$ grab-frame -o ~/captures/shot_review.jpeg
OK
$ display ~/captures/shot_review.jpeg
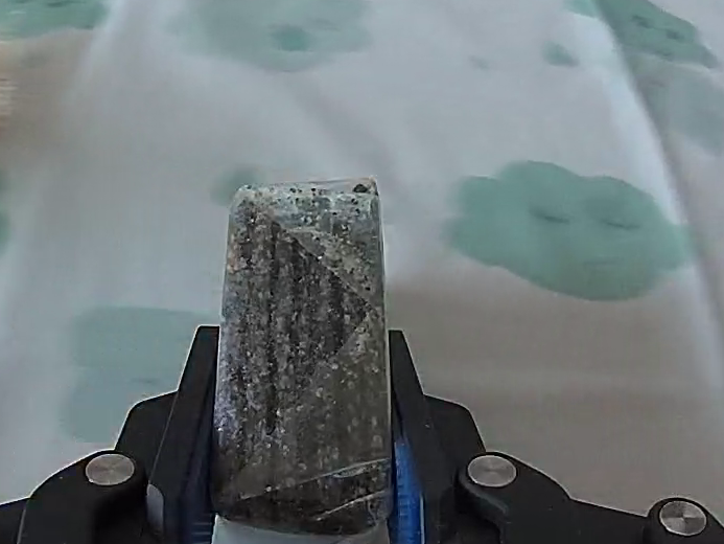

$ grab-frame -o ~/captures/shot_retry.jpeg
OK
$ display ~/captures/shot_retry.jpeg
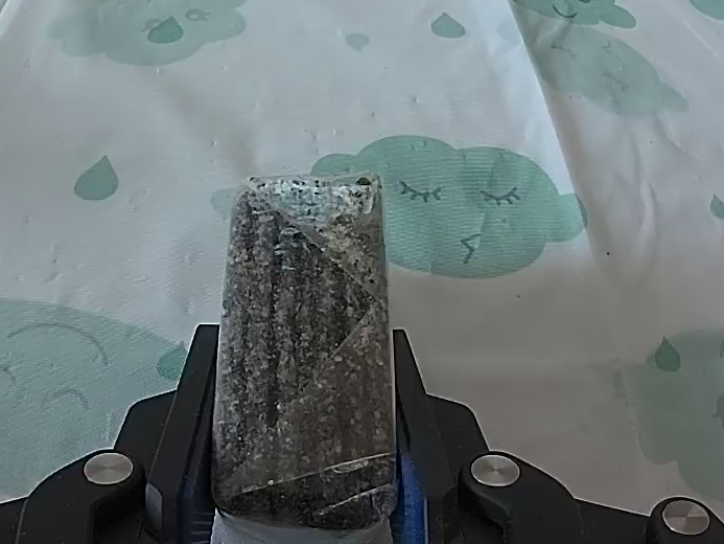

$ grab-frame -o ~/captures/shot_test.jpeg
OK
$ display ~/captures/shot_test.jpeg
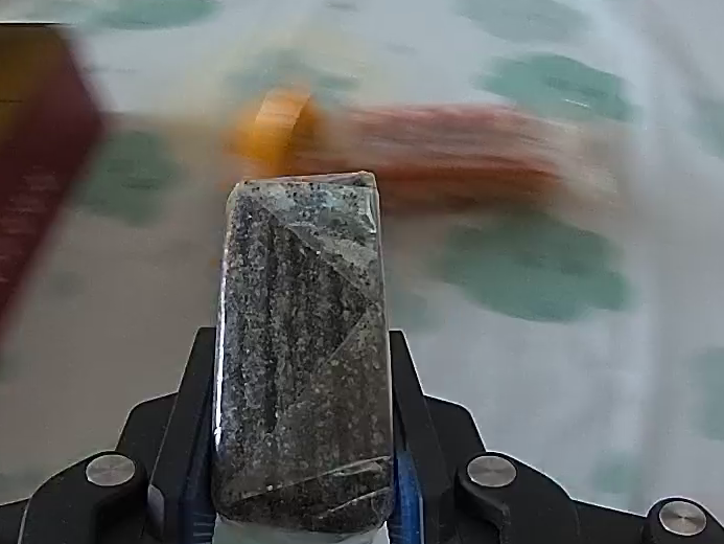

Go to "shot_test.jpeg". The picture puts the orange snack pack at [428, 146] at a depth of 218 mm.
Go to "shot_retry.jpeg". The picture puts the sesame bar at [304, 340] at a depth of 93 mm.
